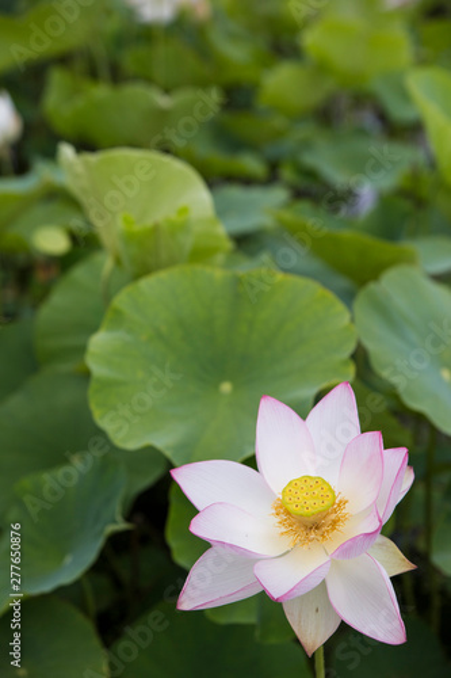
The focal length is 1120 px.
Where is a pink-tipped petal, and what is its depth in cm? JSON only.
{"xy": [333, 429], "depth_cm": 86.6}
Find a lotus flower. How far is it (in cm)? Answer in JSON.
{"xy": [302, 522], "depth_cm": 83.7}
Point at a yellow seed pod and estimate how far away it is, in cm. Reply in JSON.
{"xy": [308, 496], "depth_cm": 82.2}
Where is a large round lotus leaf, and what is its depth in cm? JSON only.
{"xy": [211, 358], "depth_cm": 120.3}
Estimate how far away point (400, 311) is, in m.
1.295
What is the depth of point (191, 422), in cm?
114.9
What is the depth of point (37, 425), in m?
1.368
